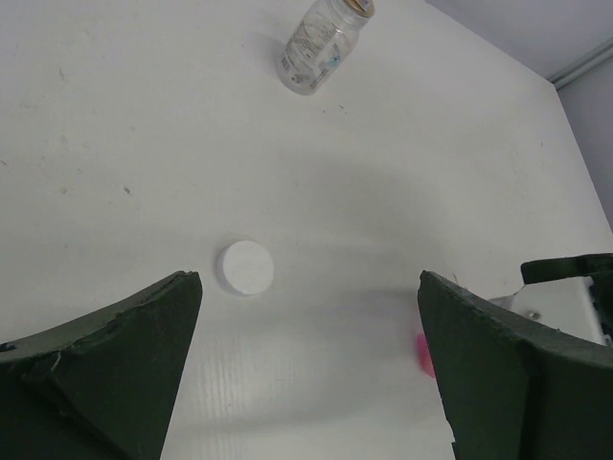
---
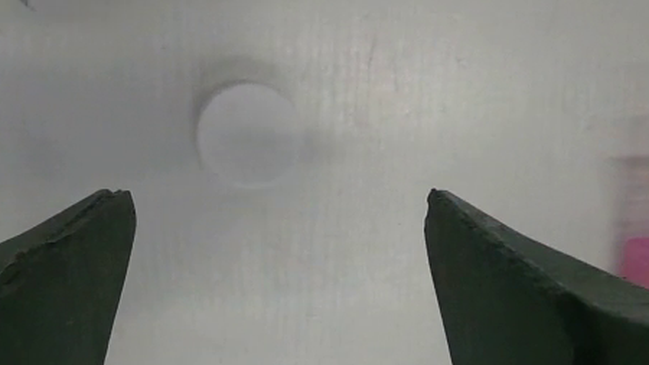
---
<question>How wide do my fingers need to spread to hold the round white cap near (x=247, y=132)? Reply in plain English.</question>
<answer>It measures about 3.8 cm.</answer>
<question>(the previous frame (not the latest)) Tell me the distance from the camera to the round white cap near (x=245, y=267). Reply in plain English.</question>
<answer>I'd say 25.8 cm.</answer>
